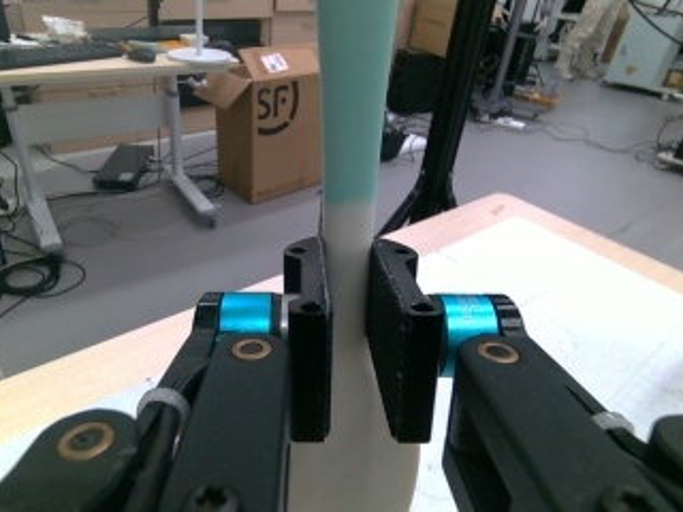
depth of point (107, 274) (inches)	59.4
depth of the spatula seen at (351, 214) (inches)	3.8
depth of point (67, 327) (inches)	50.5
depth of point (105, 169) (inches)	81.3
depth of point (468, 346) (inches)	2.9
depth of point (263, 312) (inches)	3.3
